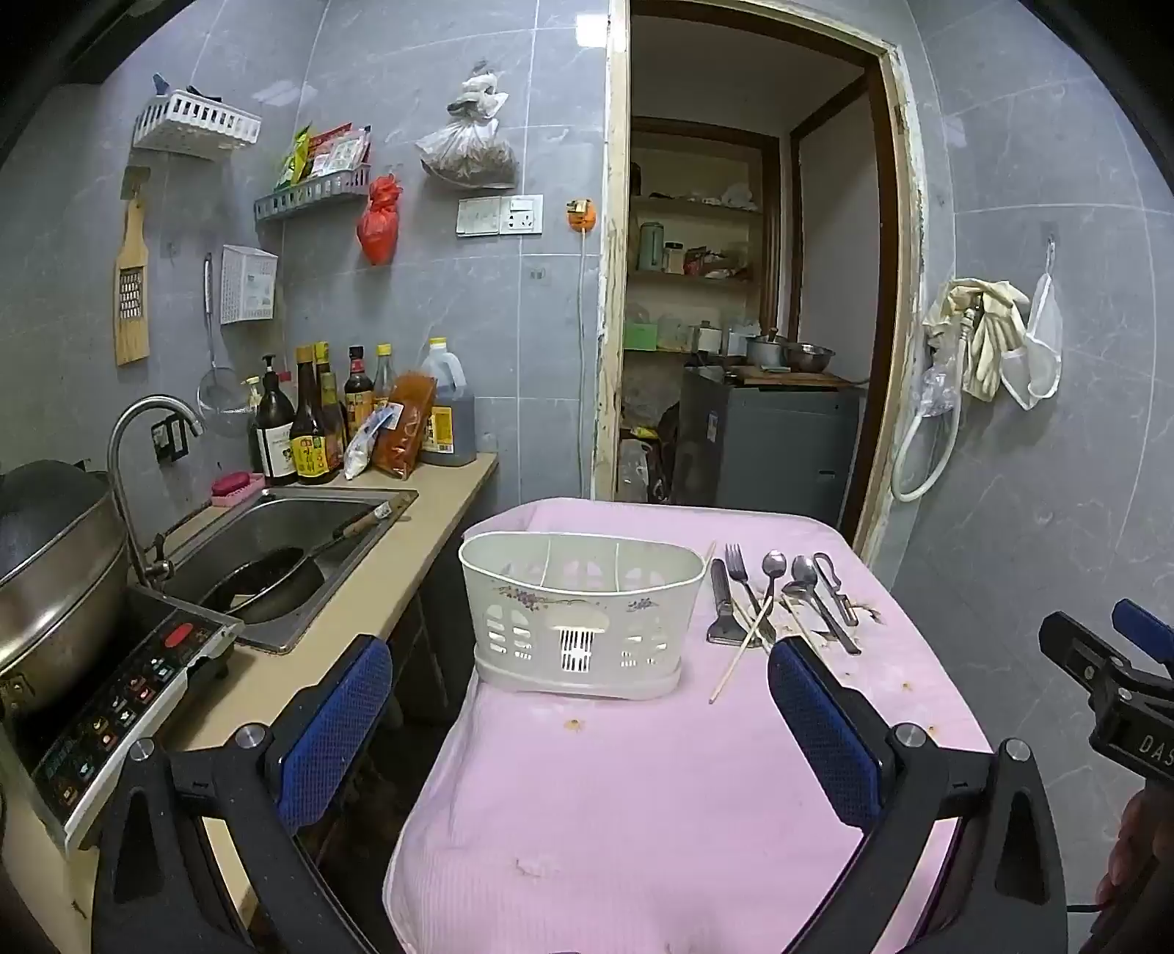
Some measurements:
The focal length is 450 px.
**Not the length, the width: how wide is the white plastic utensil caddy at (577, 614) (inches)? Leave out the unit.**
6.9

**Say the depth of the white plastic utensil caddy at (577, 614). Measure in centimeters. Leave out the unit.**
32.7

